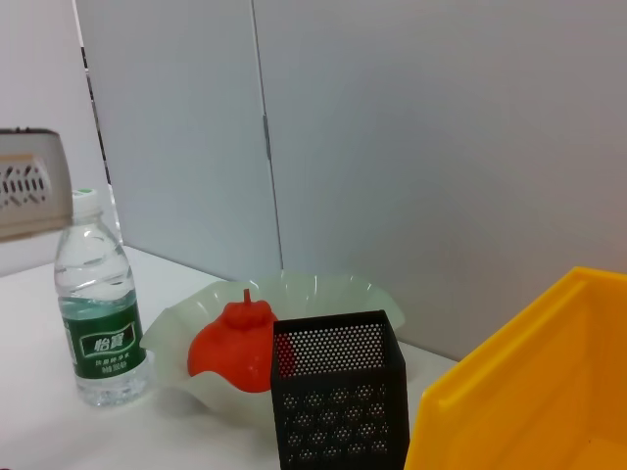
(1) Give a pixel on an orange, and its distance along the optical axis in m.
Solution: (234,342), 0.473 meters
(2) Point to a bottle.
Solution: (98,303)
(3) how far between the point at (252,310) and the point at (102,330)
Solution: approximately 0.118 meters
